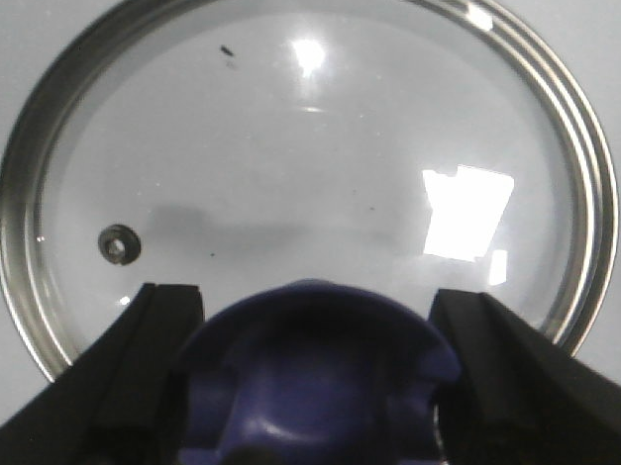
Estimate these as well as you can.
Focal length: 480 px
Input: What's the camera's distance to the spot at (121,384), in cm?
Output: The camera is 8.1 centimetres from the spot at (121,384).
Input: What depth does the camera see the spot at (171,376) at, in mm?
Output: Roughly 86 millimetres.
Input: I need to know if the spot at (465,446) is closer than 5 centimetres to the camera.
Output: no
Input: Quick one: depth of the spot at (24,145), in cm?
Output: 13.1 centimetres.
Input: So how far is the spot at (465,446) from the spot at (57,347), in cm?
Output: It's about 12.4 centimetres.
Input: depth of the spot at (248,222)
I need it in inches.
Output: Looks like 5.8 inches.
